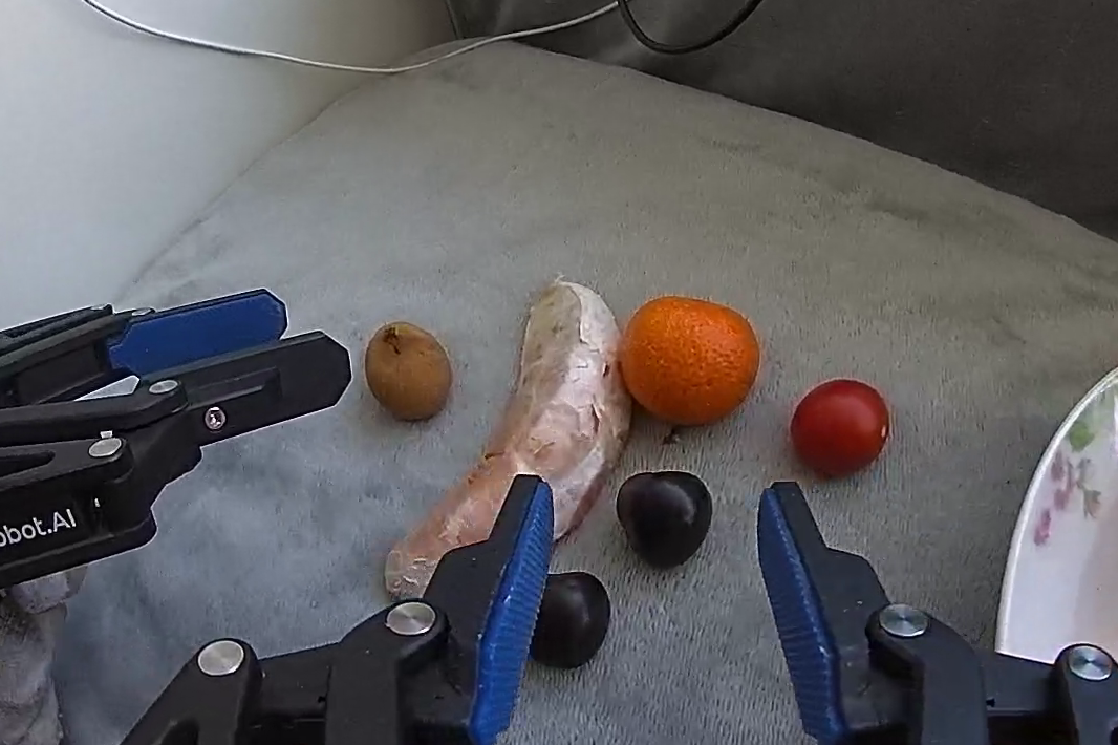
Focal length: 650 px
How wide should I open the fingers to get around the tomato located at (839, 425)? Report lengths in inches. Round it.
approx. 1 inch

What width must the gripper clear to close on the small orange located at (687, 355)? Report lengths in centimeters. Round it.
approx. 4 centimeters

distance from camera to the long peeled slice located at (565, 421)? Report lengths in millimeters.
approx. 160 millimeters

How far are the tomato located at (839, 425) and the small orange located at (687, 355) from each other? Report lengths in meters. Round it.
approx. 0.04 meters

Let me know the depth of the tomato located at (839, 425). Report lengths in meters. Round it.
approx. 0.15 meters

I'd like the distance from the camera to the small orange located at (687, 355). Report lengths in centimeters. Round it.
approx. 16 centimeters

